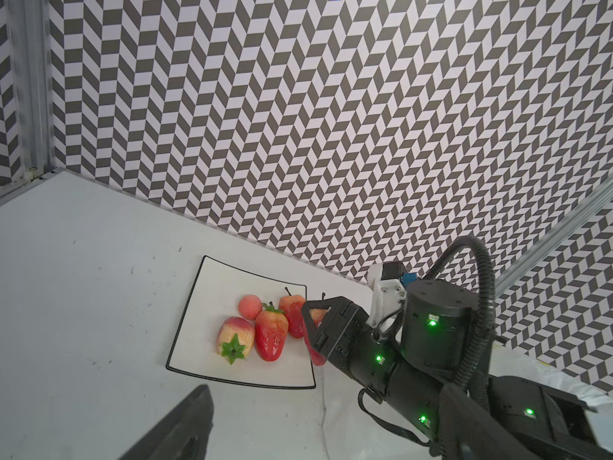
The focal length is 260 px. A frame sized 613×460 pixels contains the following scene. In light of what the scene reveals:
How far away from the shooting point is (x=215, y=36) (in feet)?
1.549

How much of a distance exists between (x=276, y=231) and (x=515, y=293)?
75.5cm

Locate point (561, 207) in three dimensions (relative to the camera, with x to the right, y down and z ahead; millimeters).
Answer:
(683, -58, 660)

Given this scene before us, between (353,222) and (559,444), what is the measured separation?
0.535 metres

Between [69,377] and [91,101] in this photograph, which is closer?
[69,377]

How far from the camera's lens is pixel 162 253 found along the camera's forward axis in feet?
1.628

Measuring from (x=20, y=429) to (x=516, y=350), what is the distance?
1024 millimetres

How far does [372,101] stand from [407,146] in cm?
12.4

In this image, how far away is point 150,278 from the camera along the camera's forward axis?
44.3 centimetres

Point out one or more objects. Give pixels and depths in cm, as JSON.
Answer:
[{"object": "small round pinkish fruit", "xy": [249, 306], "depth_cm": 47.0}, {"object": "glossy red strawberry", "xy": [272, 336], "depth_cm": 41.8}, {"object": "tipped strawberry", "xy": [236, 338], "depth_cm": 39.3}, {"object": "red stemmed fruit", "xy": [292, 314], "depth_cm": 47.3}]

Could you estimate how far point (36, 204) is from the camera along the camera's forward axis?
0.461m

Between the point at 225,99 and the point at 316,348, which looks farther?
the point at 225,99

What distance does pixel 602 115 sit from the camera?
0.545 m

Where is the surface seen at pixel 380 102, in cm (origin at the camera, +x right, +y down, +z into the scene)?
(15.4, -23.9, 53.0)

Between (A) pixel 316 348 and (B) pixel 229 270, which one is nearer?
(A) pixel 316 348

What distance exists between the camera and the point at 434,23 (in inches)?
18.39

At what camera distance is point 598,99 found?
1.738ft

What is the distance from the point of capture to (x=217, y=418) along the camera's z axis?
325 mm
